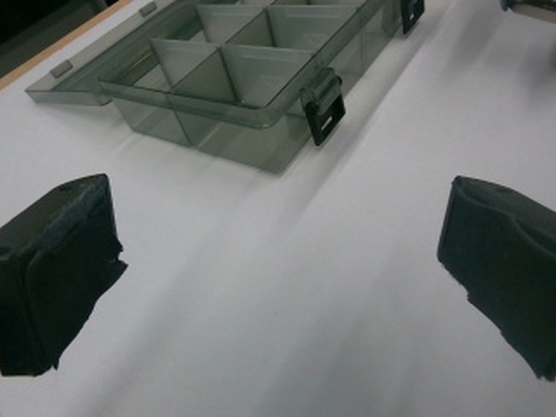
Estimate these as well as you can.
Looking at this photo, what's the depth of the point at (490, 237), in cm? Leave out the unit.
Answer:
6.7
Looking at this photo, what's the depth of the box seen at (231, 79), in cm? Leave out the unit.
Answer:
22.8
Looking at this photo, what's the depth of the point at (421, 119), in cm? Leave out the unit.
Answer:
20.2
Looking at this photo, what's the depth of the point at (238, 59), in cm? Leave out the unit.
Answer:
21.4
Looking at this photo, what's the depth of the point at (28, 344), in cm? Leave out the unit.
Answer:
6.4
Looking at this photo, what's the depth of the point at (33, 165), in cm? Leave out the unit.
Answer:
25.2
